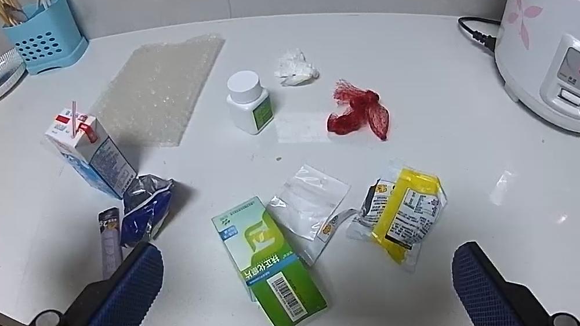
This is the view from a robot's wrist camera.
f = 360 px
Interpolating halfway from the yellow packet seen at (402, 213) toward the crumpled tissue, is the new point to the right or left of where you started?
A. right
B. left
B
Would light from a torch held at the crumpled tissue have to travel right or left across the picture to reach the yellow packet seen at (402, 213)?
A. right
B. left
A
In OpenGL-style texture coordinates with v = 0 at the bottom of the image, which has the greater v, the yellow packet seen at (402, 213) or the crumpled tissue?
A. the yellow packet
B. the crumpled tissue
B
